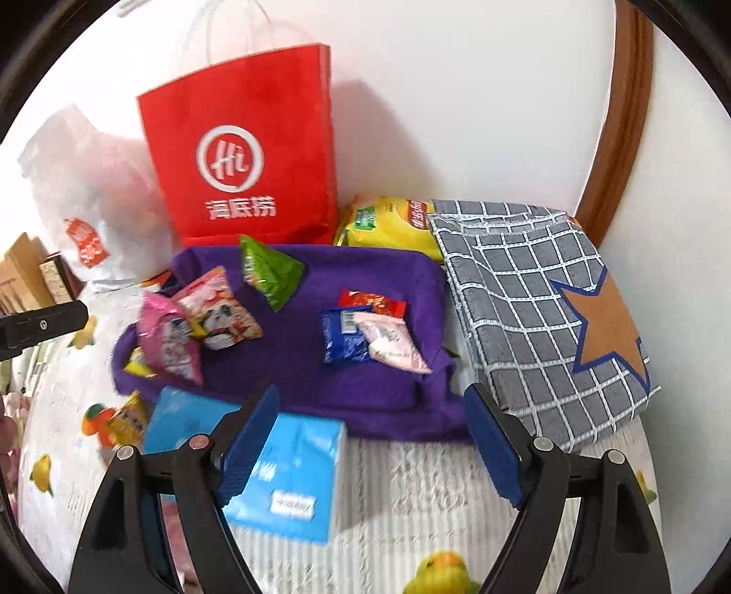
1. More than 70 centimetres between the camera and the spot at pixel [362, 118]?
no
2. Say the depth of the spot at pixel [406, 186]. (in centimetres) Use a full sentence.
Looking through the camera, the spot at pixel [406, 186] is about 40.9 centimetres away.
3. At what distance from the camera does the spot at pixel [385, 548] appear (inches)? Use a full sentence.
In camera coordinates, the spot at pixel [385, 548] has a depth of 6.2 inches.
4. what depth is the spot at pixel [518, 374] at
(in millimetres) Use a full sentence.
From the lens, the spot at pixel [518, 374] is about 217 millimetres away.
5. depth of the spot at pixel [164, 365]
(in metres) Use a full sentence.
Along the camera's viewing axis, the spot at pixel [164, 365] is 0.207 metres out.
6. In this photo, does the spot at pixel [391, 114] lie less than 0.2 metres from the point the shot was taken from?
no
